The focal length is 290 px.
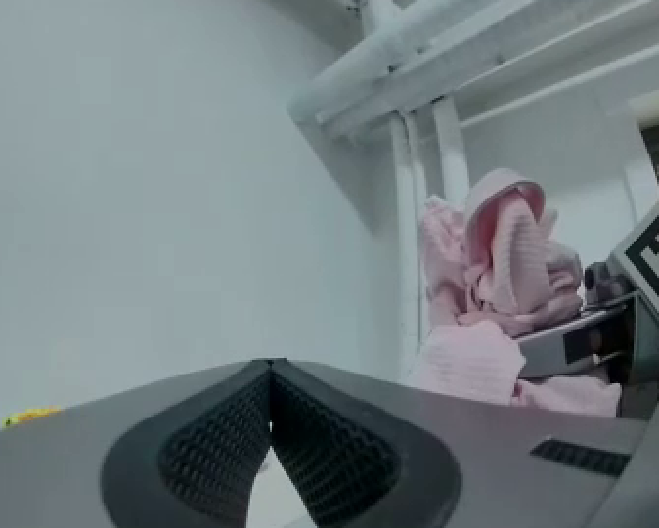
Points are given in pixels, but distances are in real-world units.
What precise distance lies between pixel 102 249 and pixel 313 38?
57.10 inches

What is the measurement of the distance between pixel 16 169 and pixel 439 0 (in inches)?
48.61

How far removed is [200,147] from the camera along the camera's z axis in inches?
33.07

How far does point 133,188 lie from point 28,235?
1.027 feet

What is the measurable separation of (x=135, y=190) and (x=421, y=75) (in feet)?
3.353

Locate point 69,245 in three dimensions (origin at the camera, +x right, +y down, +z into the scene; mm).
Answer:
(-649, -24, 569)

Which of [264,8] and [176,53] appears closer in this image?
[176,53]

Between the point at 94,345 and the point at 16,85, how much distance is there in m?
0.764

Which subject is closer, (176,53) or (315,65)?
(176,53)

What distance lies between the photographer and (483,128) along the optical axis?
106.5 centimetres

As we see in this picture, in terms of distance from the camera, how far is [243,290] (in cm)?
93.6

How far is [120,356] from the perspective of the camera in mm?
656

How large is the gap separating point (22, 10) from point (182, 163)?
761 mm

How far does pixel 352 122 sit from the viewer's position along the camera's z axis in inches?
46.58

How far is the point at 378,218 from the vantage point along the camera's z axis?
1.460 meters

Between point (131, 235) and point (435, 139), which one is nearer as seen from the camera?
point (131, 235)

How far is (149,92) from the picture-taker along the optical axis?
71.2cm

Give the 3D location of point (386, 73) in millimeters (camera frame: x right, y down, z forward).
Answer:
(246, -719, 1002)

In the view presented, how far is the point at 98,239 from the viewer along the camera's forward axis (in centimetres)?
62.3

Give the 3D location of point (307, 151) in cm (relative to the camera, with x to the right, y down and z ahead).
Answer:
(-8.1, -47.2, 118.4)

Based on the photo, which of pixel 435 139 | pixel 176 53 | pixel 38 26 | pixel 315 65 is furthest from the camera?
pixel 315 65

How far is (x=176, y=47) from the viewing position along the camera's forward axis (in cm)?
77.1

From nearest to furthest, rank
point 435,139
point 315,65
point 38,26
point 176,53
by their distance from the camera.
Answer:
point 38,26, point 176,53, point 435,139, point 315,65
